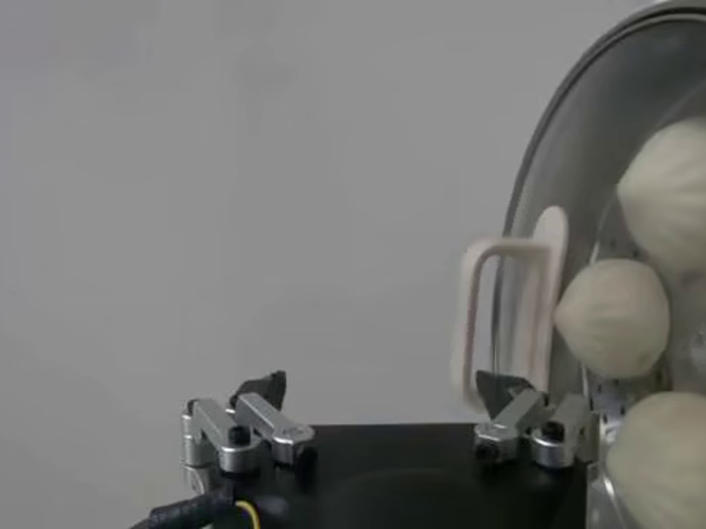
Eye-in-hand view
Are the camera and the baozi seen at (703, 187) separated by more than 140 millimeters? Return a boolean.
true
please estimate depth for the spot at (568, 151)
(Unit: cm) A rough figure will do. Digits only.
32
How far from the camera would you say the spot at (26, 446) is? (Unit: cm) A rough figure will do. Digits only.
56
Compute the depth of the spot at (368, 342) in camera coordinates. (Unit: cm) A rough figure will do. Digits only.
53
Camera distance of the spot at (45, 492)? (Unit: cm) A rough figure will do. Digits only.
56
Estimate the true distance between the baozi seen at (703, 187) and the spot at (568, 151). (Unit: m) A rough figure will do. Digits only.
0.11
